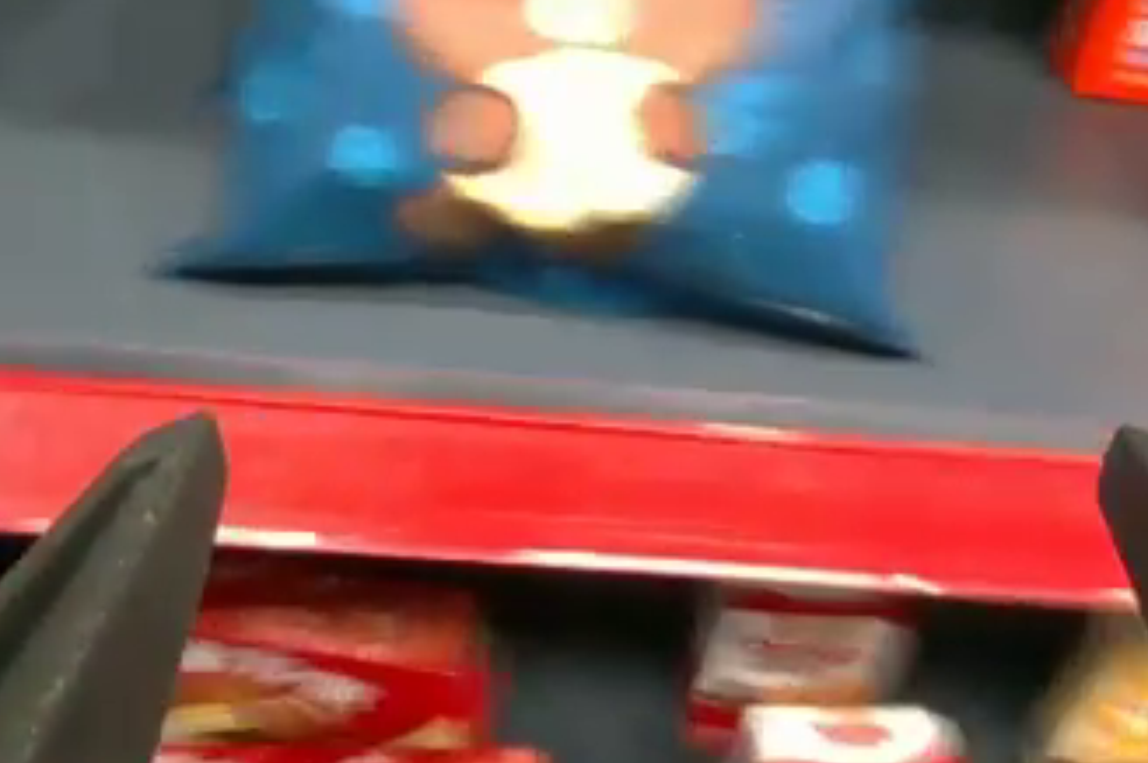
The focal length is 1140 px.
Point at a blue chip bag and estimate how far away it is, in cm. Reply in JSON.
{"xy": [568, 85], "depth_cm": 25.9}
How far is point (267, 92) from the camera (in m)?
0.27
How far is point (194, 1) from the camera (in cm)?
43.2
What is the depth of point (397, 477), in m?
0.29
